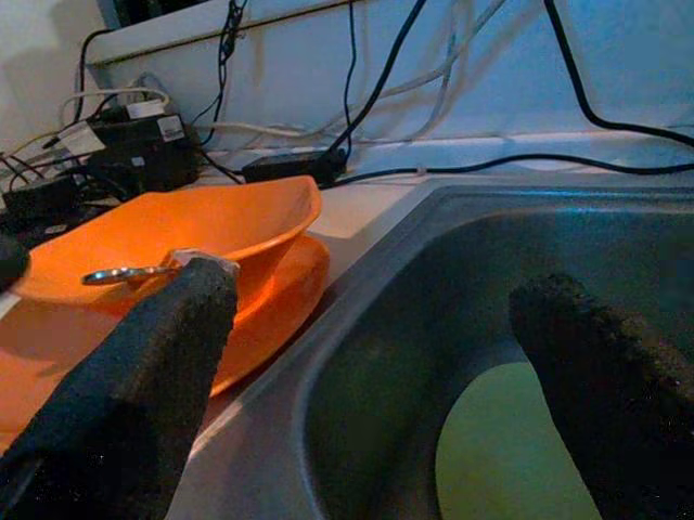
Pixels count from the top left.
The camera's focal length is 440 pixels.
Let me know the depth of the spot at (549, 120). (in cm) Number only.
43.5

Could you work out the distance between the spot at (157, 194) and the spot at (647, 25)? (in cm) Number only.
43.1

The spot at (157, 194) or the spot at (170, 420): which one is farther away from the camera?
spot at (157, 194)

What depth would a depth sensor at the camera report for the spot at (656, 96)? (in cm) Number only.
37.9

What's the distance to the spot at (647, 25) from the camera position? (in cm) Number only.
35.8

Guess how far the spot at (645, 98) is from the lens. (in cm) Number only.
38.3

